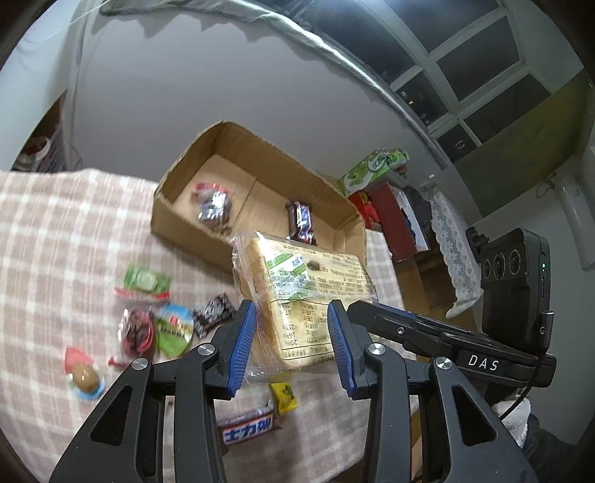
* **3D distance between point x=354, y=434 and point x=281, y=349:** 269 mm
* **3D distance between point x=185, y=379 and point x=369, y=316:** 115 mm
* **3D distance between point x=264, y=436 and point x=169, y=215:** 245 mm
